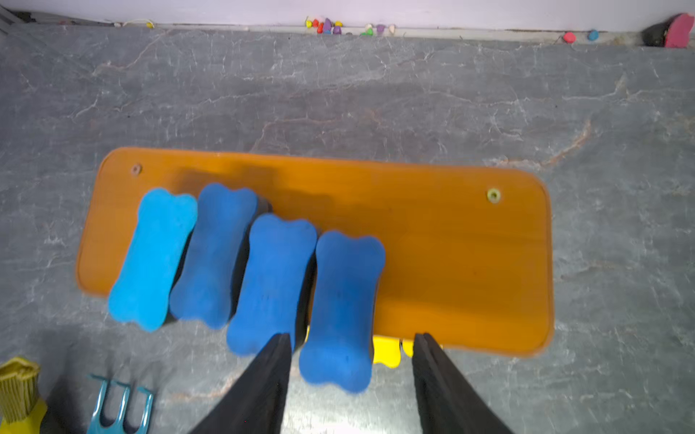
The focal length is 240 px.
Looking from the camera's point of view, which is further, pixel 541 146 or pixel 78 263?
pixel 541 146

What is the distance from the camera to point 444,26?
31.5 cm

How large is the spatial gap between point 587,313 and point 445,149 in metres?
0.222

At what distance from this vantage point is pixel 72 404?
29.2cm

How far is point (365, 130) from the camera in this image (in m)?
0.313

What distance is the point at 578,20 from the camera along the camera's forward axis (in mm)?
285

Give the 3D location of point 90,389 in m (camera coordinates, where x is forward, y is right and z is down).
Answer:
(0.293, -0.310, 0.200)

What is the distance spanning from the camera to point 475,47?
0.321 metres

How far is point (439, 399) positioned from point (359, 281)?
0.186ft

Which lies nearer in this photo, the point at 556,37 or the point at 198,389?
the point at 198,389

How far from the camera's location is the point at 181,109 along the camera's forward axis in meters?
0.346

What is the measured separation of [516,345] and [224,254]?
16.3cm

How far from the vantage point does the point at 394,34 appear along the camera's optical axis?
335 millimetres

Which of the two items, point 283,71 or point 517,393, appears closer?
point 517,393

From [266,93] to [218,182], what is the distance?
220 mm

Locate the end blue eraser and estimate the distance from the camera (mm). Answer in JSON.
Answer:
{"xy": [342, 307], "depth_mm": 122}

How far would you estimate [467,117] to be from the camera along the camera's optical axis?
0.304m

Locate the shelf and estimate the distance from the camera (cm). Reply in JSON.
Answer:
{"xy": [451, 244], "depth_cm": 14.2}

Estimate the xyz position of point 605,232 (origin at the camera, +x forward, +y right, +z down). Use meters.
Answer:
(0.268, 0.283, 0.022)
